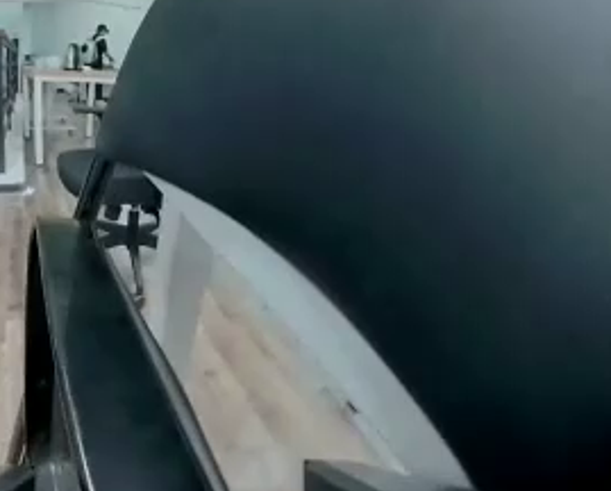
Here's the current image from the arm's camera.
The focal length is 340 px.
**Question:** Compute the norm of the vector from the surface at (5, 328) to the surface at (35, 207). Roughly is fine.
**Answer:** ~1.1 meters

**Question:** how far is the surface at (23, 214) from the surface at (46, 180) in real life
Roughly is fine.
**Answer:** It's about 0.6 meters.

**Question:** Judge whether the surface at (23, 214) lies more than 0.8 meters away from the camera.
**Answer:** Yep.

